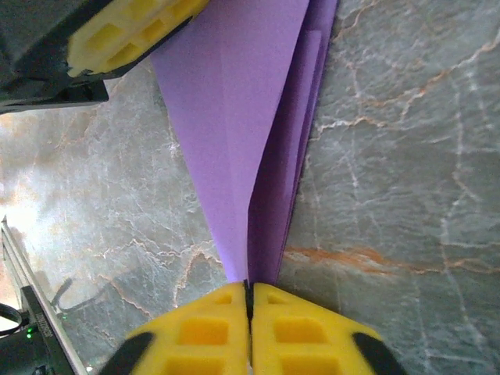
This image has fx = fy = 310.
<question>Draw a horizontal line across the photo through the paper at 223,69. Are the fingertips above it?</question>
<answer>No</answer>
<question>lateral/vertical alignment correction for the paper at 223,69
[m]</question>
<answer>Left by 0.010 meters, then up by 0.063 meters</answer>
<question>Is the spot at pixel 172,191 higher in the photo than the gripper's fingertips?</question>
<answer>Yes</answer>
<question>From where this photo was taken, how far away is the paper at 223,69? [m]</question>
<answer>Around 0.094 meters</answer>
